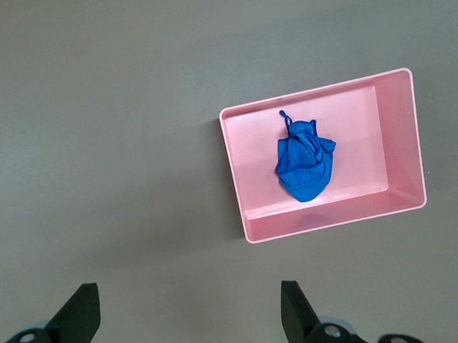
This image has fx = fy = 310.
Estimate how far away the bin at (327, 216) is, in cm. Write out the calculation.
Actual size ≈ 33.4 cm
Edges: (233, 177), (418, 136)
Apparent size = sqrt((418 - 233)^2 + (177 - 136)^2) = 189 px
Distance from the camera = focal length * actual size / apparent size = 310 * 33.4 / 189 = 54.8 cm
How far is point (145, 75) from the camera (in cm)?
59.6
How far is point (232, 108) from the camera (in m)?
0.520
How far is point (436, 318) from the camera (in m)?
0.673
